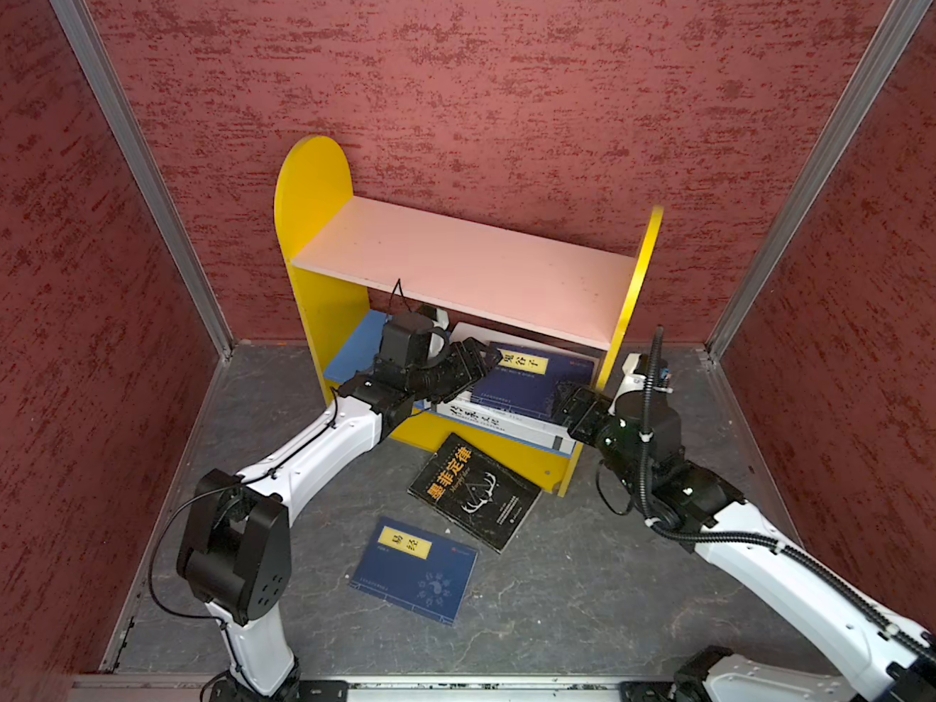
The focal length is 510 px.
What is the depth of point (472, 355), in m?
0.76
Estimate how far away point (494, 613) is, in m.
0.85
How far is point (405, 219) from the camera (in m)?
0.88
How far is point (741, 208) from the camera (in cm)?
101.3
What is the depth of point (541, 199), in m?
0.99
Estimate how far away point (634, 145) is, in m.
0.91
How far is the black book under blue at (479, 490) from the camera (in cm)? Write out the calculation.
Real size ≈ 22.0 cm
Edge pixels: (431, 457), (527, 524)
Size in the image = √((527 - 431)² + (524 - 457)²) = 117 px
Depth = focal length × real size / size in the image = 510 × 22.0 / 117 = 95.9 cm
